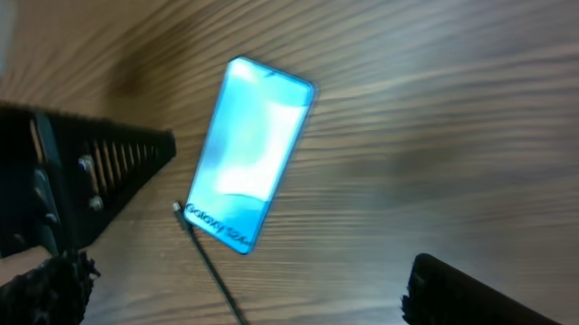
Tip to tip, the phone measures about 0.157m.
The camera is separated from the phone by 0.257m.
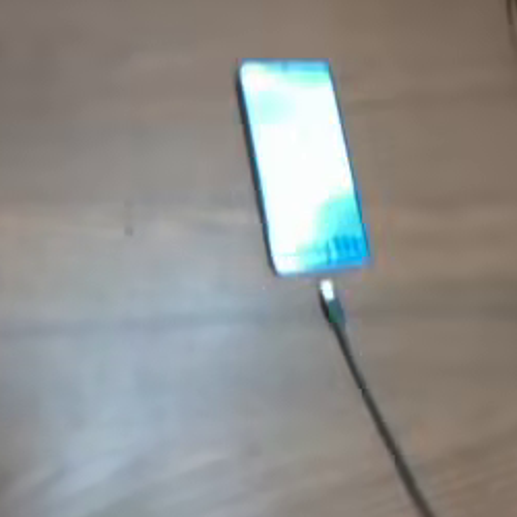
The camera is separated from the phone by 0.510m.
